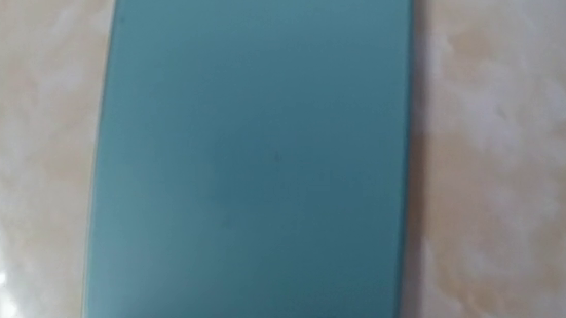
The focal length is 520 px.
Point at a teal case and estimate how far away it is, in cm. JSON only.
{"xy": [247, 237], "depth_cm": 11.8}
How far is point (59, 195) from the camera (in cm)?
12.5
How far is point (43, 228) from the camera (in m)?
0.124
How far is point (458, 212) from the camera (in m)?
0.117
